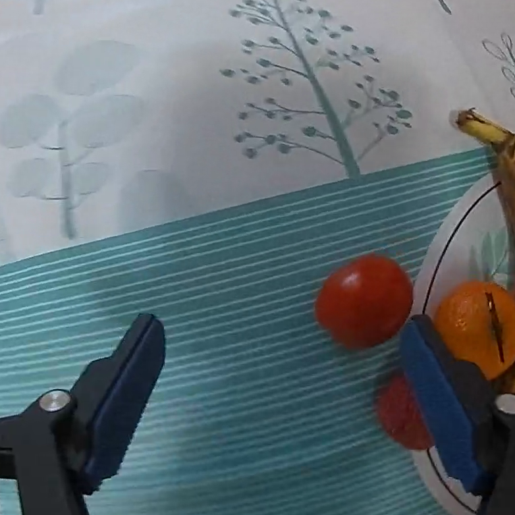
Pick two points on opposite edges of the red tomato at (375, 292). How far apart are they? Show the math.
True span: about 3.5 cm
Endpoints: (331, 335), (401, 268)
Apparent span = sqrt((401 - 331)^2 + (335 - 268)^2) = 97 px
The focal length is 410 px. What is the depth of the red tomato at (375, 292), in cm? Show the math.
Distance from the camera = focal length * true span / apparent span = 410 * 3.5 / 97 = 14.8 cm
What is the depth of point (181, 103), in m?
0.182
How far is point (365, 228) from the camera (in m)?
0.171
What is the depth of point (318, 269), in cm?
16.5
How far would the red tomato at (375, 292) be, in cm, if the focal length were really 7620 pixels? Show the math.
Distance from the camera = focal length * true span / apparent span = 7620 * 3.5 / 97 = 274.9 cm
